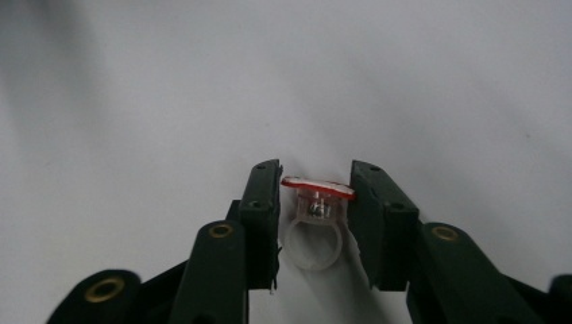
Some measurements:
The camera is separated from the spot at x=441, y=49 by 13 cm.
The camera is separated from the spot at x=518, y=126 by 12 cm.
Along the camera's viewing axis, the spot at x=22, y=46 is 16 cm out.
